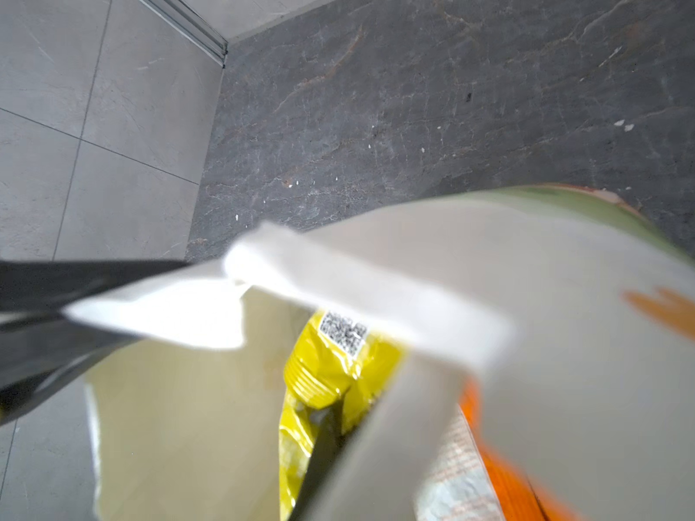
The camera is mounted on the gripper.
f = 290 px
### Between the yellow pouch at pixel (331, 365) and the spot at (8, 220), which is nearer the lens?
The yellow pouch at pixel (331, 365)

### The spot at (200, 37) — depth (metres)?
0.610m

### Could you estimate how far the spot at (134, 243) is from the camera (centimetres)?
58.4cm

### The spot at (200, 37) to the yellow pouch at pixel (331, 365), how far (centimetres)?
76.1cm

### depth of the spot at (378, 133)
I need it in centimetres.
36.7cm

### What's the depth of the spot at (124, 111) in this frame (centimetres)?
54.0cm

